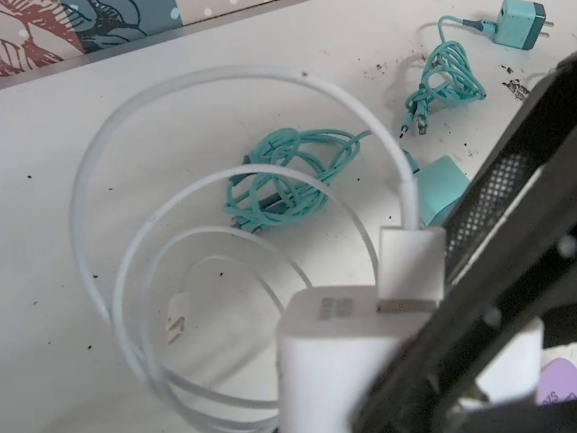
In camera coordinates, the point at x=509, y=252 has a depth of 5.4 centimetres.
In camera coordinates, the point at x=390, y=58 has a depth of 40.1 centimetres.
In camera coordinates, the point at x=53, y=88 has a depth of 38.0 centimetres.
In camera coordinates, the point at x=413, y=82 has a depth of 38.4 centimetres.
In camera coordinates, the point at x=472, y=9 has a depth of 45.1 centimetres.
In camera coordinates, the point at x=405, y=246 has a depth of 7.6 centimetres.
